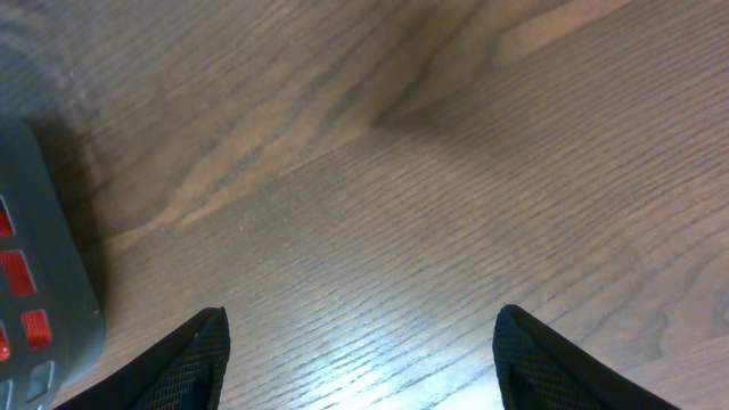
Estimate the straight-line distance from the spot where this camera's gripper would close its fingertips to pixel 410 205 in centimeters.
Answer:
13.1

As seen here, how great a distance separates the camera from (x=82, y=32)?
0.259 meters

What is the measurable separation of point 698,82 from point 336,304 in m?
0.233

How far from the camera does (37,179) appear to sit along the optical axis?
0.802 feet

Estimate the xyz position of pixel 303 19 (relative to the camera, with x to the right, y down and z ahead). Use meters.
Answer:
(-0.036, -0.116, 0.232)

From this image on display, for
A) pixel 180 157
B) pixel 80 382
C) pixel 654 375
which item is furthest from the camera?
pixel 180 157

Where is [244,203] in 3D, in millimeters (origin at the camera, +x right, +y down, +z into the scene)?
(-74, 0, 235)

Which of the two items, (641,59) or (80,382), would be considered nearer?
(80,382)

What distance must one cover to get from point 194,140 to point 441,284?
18.1cm

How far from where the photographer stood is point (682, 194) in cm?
19.4

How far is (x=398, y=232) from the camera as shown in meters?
0.219

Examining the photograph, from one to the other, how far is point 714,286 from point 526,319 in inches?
6.98

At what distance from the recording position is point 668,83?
0.645 ft

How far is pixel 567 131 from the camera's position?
0.204m

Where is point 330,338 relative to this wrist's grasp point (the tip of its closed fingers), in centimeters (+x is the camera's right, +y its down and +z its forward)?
(-1.8, 4.7, 12.9)

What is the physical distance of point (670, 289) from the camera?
7.64 inches

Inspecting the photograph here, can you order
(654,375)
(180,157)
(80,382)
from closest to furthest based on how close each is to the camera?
(80,382)
(654,375)
(180,157)

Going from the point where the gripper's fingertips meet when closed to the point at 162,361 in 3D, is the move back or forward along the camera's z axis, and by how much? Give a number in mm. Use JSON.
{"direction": "back", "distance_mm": 18}

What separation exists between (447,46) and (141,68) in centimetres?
20.3

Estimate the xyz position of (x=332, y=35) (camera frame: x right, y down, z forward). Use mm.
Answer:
(-18, -104, 228)

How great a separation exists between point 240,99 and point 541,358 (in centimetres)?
22.1

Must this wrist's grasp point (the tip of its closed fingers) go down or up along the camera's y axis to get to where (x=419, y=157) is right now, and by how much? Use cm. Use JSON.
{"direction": "up", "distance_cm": 6.2}

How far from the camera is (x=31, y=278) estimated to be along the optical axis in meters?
0.205

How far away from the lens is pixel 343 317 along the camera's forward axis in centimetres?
22.3

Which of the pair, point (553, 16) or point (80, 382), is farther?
point (553, 16)

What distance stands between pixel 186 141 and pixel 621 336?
0.283 metres

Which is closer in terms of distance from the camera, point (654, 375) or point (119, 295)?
point (654, 375)
